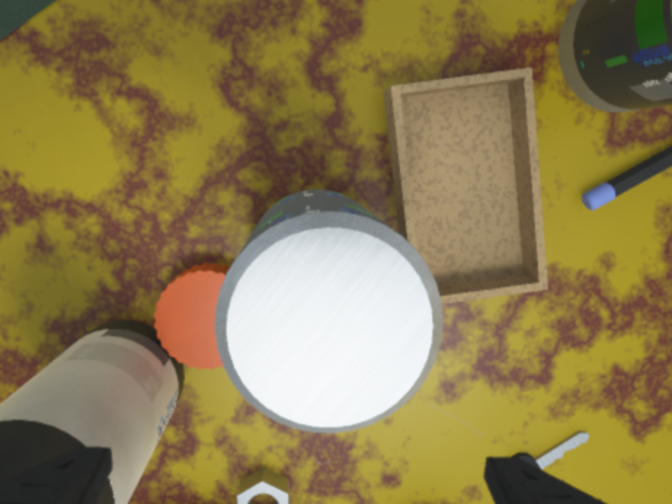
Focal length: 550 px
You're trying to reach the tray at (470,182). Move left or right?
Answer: right
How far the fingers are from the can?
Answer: approximately 0.064 m
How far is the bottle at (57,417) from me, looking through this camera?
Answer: approximately 0.176 m
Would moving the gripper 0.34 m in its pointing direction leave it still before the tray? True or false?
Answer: false
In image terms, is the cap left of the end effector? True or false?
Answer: true
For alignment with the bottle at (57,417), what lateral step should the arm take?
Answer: left: 0.080 m
